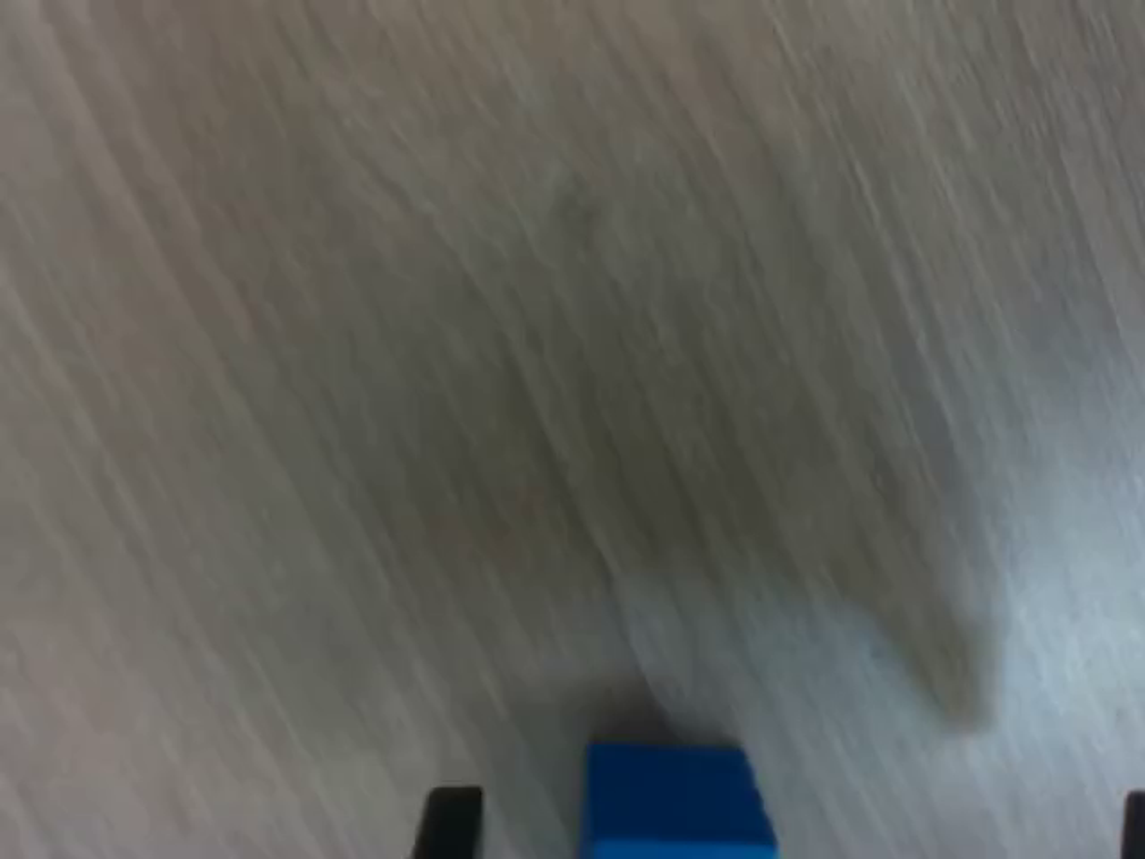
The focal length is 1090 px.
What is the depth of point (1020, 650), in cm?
17.1
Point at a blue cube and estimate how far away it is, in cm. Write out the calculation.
Pixel: (657, 800)
Endpoints: (585, 800), (761, 800)
Apparent span = 761 - 585 = 176 px
True span ≈ 2.5 cm
Depth = focal length × true span / apparent span = 1090 × 2.5 / 176 = 15.5 cm
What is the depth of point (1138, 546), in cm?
16.8
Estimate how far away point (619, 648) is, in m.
0.169
